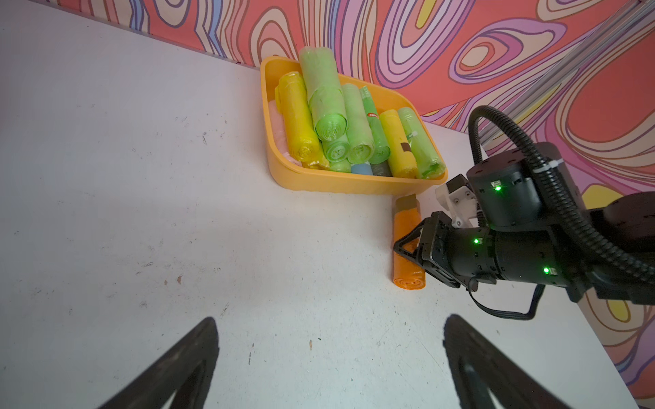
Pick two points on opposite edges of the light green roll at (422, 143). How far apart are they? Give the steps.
Physical size ≈ 14.9 cm
Opposite edges: (410, 108), (435, 178)
Apparent size = √((435 − 410)² + (178 − 108)²) = 74 px
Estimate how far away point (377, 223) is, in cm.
40.4
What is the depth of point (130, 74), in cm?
35.3
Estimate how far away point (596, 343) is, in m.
0.482
